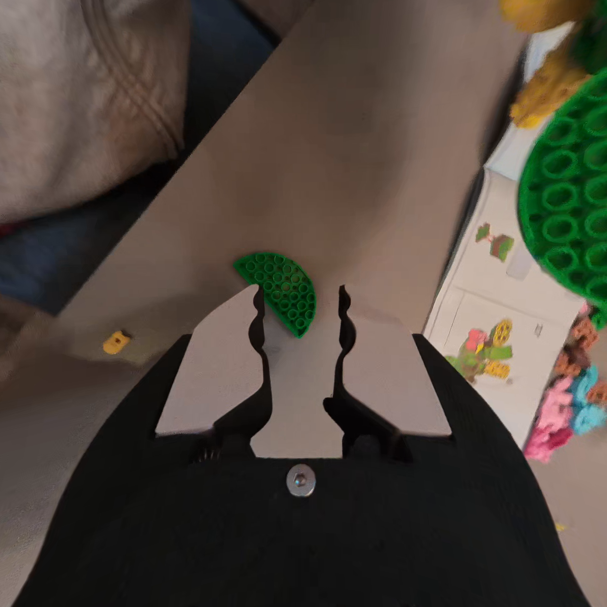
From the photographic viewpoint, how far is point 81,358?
6.02 inches

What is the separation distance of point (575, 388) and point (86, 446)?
36.7cm

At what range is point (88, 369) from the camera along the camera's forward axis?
0.507 ft

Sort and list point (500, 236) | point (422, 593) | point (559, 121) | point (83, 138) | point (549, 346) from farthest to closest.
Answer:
point (549, 346) → point (500, 236) → point (83, 138) → point (559, 121) → point (422, 593)

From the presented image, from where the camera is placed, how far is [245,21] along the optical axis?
0.900 feet

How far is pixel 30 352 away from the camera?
148 millimetres

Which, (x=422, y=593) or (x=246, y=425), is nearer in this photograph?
(x=422, y=593)

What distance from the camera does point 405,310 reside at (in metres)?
0.18

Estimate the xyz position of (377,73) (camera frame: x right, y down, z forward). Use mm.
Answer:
(47, -144, 160)

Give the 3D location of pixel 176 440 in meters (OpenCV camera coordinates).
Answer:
(-0.030, 0.033, 0.061)

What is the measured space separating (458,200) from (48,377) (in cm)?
28.7

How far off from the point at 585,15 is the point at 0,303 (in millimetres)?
1180

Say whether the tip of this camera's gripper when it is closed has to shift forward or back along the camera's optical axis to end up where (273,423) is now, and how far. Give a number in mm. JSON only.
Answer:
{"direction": "forward", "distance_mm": 35}

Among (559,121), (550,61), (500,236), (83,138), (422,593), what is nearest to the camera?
(422,593)

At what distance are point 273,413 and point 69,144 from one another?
8.19 inches

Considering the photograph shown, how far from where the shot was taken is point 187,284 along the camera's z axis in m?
0.16

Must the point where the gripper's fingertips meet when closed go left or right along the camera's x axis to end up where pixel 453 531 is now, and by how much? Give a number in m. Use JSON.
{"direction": "right", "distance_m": 0.026}

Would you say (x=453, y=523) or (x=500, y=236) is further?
(x=500, y=236)

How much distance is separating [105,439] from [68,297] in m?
0.29

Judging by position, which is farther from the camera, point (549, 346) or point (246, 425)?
point (549, 346)

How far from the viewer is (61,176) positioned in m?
0.16

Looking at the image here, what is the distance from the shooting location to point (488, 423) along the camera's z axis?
6.4cm

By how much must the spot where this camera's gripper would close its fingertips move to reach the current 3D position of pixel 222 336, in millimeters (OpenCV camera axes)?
(-29, 20, -53)

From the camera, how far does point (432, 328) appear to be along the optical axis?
0.19 meters

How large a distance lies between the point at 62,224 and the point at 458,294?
0.35 meters

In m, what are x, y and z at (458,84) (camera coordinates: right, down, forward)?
(0.103, -0.145, 0.169)

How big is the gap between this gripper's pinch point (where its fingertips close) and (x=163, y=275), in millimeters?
86
